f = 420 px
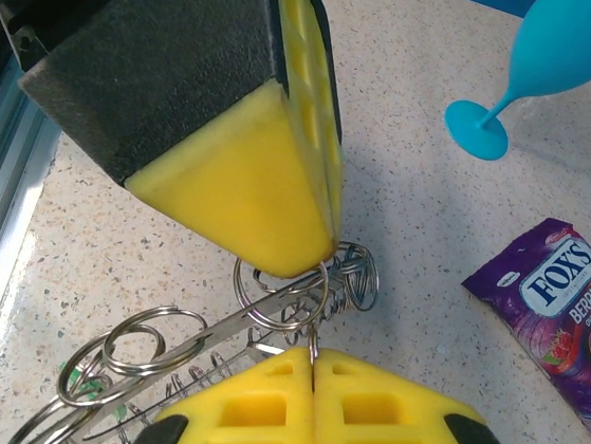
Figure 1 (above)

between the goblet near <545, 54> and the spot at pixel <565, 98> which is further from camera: The spot at pixel <565, 98>
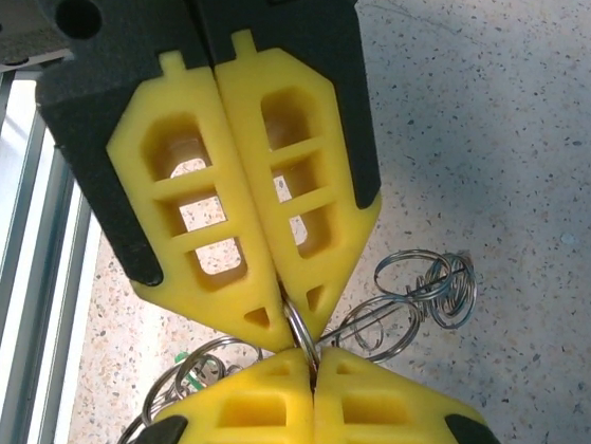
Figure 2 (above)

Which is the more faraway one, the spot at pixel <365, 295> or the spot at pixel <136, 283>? The spot at pixel <365, 295>
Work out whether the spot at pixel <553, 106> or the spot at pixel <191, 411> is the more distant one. The spot at pixel <553, 106>
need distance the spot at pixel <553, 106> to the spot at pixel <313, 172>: 9.9 inches
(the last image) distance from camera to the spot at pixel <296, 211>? 3.2 inches
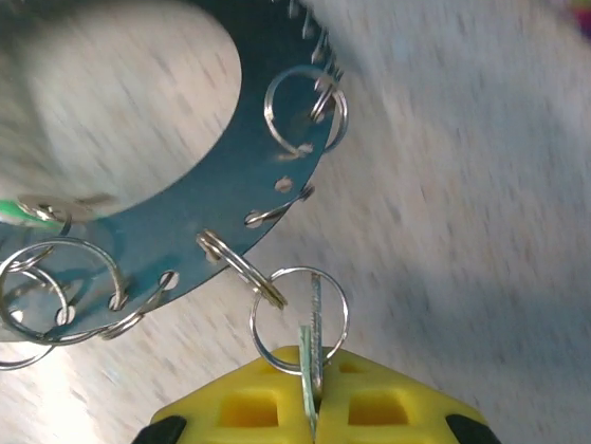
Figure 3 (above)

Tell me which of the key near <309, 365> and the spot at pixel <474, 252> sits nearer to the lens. The key near <309, 365>
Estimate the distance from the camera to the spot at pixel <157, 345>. 6.2 inches
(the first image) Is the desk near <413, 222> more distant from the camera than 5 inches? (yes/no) Yes
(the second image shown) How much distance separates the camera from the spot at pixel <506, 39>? 10.9 inches
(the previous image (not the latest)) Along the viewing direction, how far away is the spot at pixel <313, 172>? 3.3 inches
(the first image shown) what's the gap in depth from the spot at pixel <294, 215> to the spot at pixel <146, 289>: 7.0 inches
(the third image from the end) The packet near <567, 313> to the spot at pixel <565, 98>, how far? 12.5 inches
